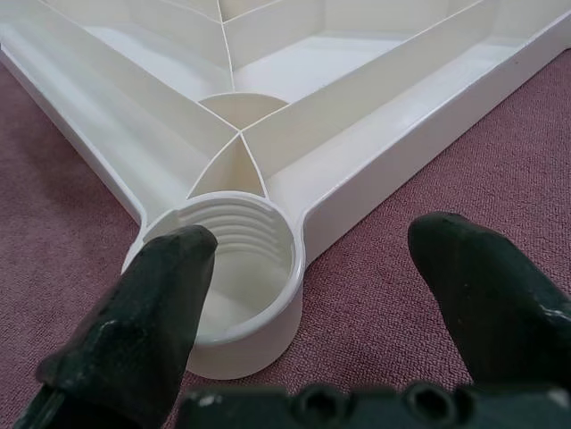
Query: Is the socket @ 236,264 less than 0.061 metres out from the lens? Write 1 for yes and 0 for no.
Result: 0
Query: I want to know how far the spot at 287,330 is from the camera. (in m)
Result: ~0.110 metres
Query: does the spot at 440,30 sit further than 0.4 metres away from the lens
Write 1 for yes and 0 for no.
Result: 0
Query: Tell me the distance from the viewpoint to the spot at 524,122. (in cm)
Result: ~20.7 centimetres
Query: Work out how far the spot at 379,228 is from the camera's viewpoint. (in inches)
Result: ~6.4 inches
